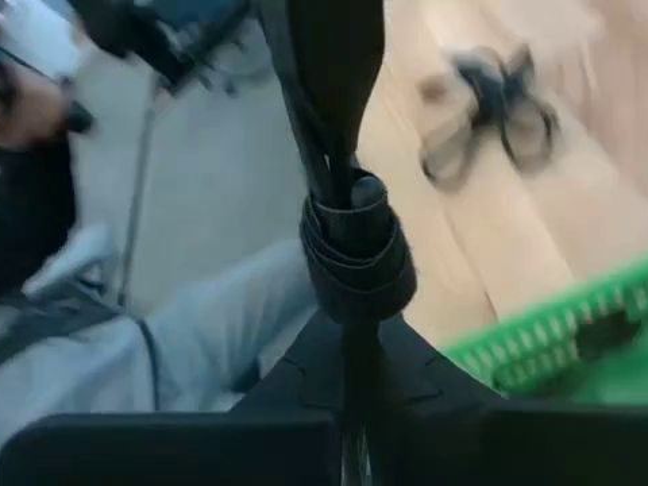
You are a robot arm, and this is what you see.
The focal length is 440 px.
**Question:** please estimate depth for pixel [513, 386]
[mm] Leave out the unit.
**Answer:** 229

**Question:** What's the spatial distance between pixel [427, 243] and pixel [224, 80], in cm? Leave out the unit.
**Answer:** 262

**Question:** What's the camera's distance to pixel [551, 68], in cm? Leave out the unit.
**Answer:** 31

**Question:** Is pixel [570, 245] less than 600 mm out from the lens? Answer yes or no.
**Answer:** yes

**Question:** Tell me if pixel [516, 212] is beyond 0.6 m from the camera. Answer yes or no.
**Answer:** no

